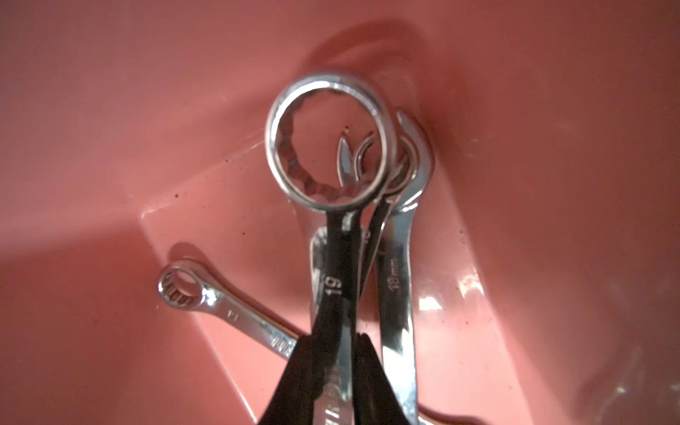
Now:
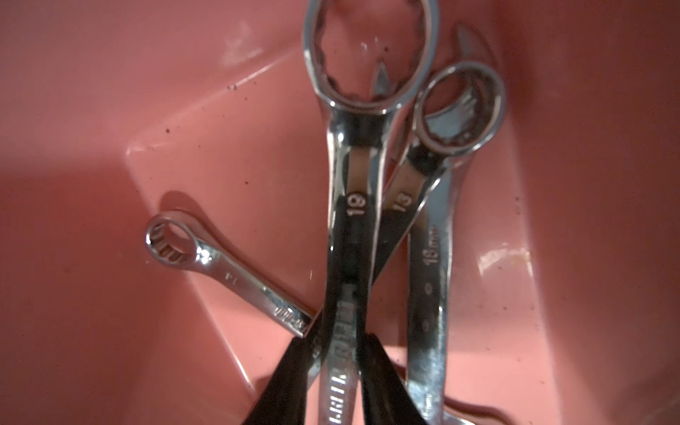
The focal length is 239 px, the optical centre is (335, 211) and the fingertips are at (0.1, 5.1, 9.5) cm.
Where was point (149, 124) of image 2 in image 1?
[161, 192]
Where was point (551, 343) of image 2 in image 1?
[510, 351]
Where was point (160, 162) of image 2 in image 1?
[170, 221]
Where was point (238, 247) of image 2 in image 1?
[238, 287]
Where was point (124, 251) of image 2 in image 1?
[138, 299]
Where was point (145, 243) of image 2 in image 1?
[158, 291]
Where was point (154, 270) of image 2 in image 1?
[165, 313]
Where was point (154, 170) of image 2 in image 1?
[165, 228]
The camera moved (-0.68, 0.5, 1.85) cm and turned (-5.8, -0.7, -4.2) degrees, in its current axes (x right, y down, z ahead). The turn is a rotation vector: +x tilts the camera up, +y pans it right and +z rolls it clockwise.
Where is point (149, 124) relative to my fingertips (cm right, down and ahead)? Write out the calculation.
In image 1: (161, 192)
Lens distortion: small, but non-square pixels can throw off triangulation
Depth by eye ≈ 8.5 cm
Right of the camera ≈ -6.6 cm
Down from the camera ≈ -2.9 cm
Offset = (right, down, depth) - fingertips = (-6.6, -2.9, 8.5) - (0.1, 5.1, 9.5) = (-6.7, -8.0, -1.0) cm
Between the fingers? no
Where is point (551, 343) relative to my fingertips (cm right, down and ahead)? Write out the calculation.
In image 1: (510, 351)
Lens distortion: small
Corrected for the turn = (510, 351) rotated by (5.8, 0.7, 4.2) degrees = (495, 333)
Parallax in x = 495 - 551 = -56 px
Pixels from centre = 495 - 335 = 160 px
Depth = (focal length · move right - pixels from centre · move ahead) / parallax = (239 · (-0.68) - 160 · 1.85) / (-56) = (-162.52 - 296) / (-56) = -458.52 / (-56) = 8.2 cm
Right of the camera ≈ 7.5 cm
Down from the camera ≈ 4.2 cm
Offset = (right, down, depth) - fingertips = (7.5, 4.2, 8.2) - (0.1, 5.1, 9.5) = (7.4, -0.9, -1.3) cm
Between the fingers? no
